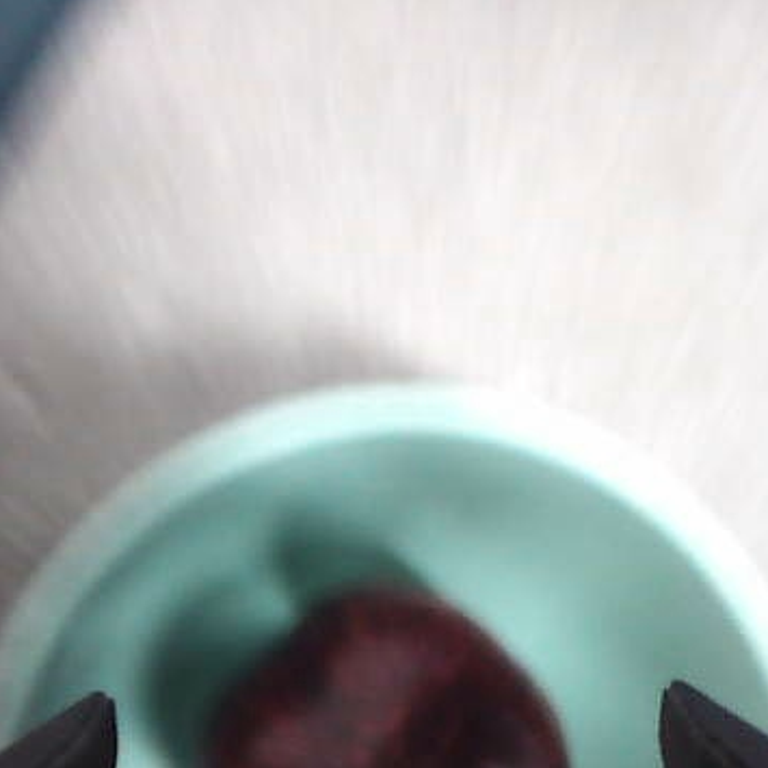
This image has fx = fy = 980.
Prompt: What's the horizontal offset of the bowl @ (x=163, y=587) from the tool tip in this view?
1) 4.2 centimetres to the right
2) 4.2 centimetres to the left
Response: 2

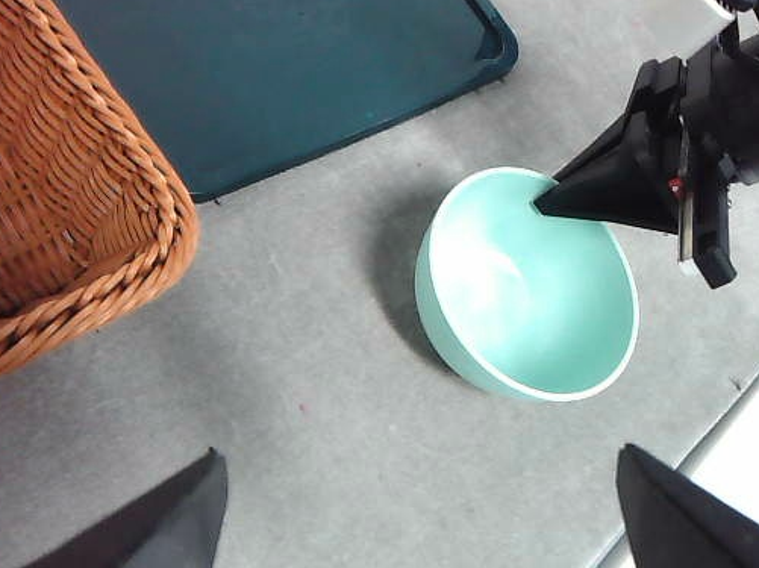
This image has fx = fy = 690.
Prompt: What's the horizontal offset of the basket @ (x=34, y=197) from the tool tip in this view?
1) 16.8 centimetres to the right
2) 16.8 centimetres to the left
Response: 2

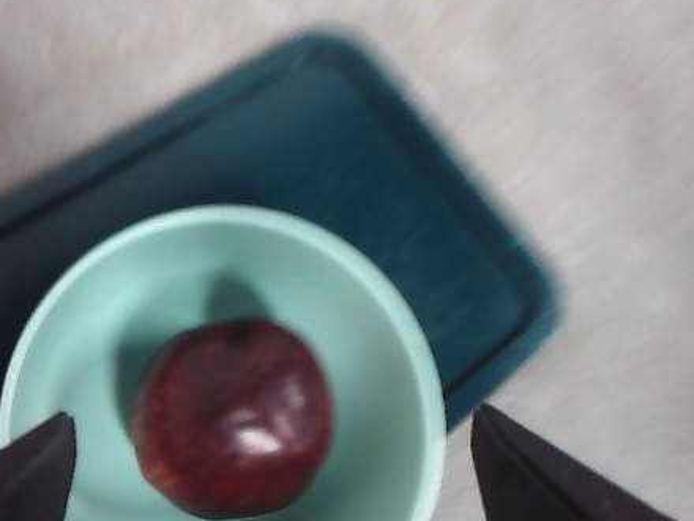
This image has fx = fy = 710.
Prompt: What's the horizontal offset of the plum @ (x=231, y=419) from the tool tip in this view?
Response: 1.4 centimetres to the left

